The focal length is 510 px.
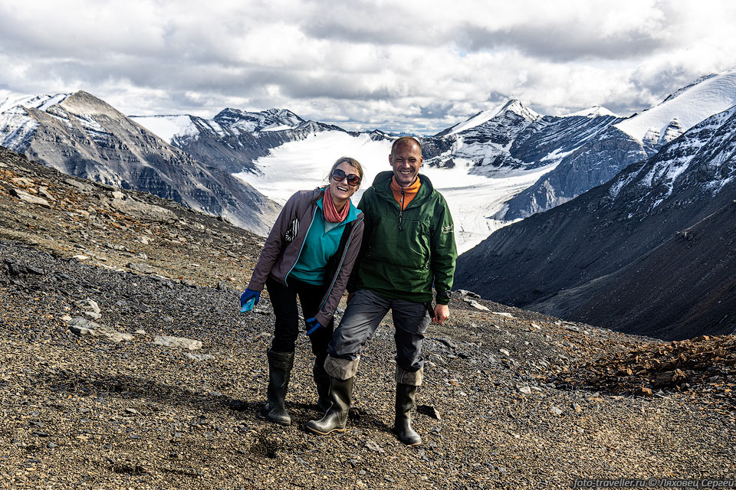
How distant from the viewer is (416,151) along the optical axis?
5152 millimetres

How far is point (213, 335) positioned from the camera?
8547 mm

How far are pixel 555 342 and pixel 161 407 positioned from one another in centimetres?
1010

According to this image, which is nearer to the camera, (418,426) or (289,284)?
(289,284)

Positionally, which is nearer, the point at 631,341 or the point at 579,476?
the point at 579,476

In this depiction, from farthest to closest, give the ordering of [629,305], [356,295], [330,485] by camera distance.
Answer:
[629,305], [356,295], [330,485]

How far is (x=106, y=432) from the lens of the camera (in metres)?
4.61

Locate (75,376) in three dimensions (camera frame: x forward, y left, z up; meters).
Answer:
(5.67, 3.26, -1.46)

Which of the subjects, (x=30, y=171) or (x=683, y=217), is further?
(x=683, y=217)

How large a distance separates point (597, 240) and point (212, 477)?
7407cm

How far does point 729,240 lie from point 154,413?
3997 cm

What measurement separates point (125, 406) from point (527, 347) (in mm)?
9133

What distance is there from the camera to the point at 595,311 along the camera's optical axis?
37844 millimetres

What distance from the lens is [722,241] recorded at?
35469 mm

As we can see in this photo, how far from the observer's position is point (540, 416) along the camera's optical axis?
7340 mm

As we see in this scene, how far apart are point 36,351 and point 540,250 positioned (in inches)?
3107

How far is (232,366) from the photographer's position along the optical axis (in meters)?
7.16

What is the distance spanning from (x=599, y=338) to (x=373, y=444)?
1165 centimetres

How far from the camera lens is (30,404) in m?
4.84

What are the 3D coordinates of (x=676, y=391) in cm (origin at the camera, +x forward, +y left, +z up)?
(836, -507, -241)

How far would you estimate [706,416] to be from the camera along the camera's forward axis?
7289mm

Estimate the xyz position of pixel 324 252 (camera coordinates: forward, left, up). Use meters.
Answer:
(5.11, 0.43, -0.07)

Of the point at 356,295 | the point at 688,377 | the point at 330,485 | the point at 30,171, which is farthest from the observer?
the point at 30,171
